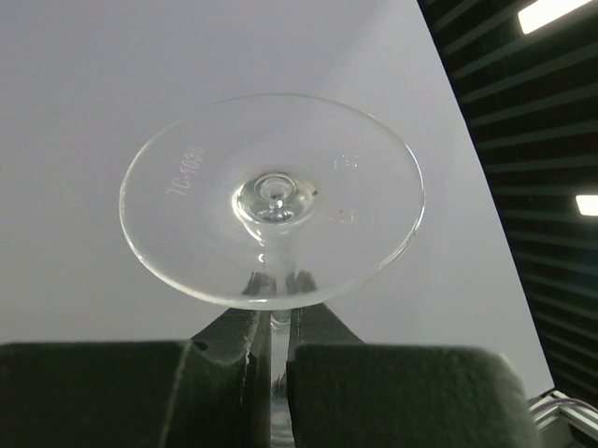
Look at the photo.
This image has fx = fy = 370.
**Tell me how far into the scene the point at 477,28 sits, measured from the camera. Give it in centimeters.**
183

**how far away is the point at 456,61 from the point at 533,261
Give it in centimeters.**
128

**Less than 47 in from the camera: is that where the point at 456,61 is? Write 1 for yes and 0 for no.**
0

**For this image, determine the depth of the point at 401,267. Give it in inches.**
24

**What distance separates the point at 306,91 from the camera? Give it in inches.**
22

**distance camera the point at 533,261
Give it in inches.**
88

